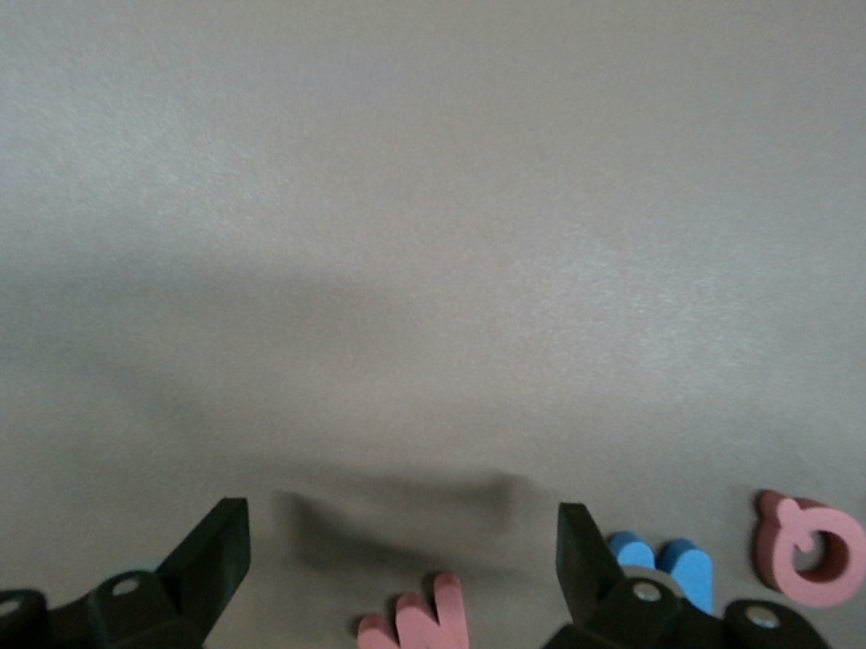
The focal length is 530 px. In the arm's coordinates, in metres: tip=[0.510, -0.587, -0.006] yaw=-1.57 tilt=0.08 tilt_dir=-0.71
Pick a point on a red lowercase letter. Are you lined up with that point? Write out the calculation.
Red lowercase letter: pixel (420, 617)
Spot straight below the gripper: (404, 524)
Offset right in the picture ≈ 0.005 m
Offset up in the picture ≈ -0.027 m
Picture right, in the arm's axes = (cos(yaw), sin(yaw)) = (cos(-1.57), sin(-1.57)) = (0.001, -1.000)
Picture up, in the arm's axes = (-sin(yaw), cos(yaw)) = (1.000, 0.001)
Move = offset right × picture right + offset up × picture up = 0.005 × (0.001, -1.000) + (-0.027) × (1.000, 0.001) = (-0.027, -0.005) m
New position = tip + move = (0.510, -0.587) + (-0.027, -0.005) = (0.483, -0.592) m
Length of the move = √((-0.027)² + (-0.005)²) = 0.027 m
Lined up (within 0.02 m)? 0.027 ≥ 0.02, so no
